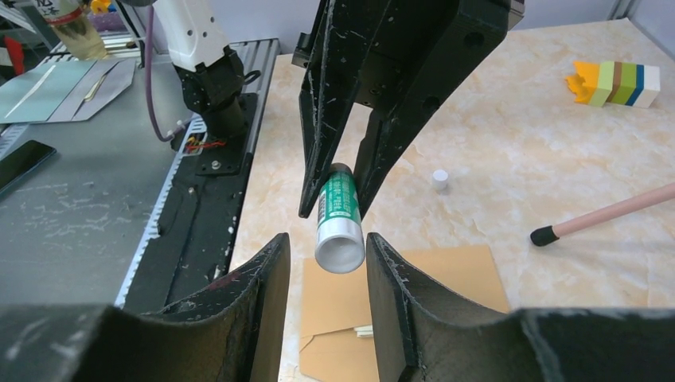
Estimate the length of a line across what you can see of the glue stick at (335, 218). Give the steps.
Actual size ≈ 1.7 cm
Edge pixels: (317, 218), (360, 218)
Size in pixels = 360 − 317 = 43 px
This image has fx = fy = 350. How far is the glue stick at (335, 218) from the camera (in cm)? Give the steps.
Distance = focal length × actual size ÷ size in pixels = 350 × 1.7 ÷ 43 = 13.8 cm
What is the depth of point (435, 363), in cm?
5.3
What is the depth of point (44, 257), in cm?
46.2
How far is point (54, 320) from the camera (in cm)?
3.2
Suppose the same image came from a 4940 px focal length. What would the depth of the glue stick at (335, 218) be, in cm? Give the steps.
Distance = focal length × actual size ÷ size in pixels = 4940 × 1.7 ÷ 43 = 195.3 cm
